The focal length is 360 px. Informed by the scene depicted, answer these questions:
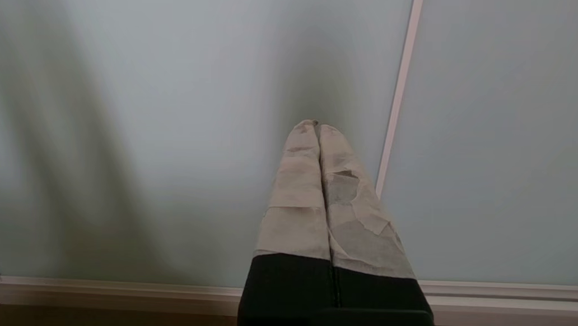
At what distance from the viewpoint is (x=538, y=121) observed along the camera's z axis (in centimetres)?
53.3

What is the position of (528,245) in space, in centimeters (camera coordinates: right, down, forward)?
(45.2, 15.6, 68.9)

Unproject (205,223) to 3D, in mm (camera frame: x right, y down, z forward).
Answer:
(-159, 115, 683)

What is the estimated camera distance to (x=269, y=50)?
0.48m

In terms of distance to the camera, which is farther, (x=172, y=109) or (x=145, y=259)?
(x=145, y=259)

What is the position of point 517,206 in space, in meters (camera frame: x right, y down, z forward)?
(0.396, 0.075, 0.632)

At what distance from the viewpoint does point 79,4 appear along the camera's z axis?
454 millimetres

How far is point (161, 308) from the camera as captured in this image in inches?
32.50

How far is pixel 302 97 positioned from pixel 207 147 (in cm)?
17.6

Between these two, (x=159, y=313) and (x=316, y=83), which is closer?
(x=316, y=83)

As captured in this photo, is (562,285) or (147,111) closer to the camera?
(147,111)

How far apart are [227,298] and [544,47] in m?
0.73

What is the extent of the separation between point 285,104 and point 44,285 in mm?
709

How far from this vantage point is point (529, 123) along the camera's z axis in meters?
0.54

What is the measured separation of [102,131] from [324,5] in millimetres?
393

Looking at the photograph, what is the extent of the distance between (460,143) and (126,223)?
2.008 feet

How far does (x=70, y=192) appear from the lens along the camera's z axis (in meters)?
0.65

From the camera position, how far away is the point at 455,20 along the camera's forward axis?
17.80 inches

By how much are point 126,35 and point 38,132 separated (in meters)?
0.24

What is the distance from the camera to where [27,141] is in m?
0.58

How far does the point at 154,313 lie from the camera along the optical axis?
32.71 inches
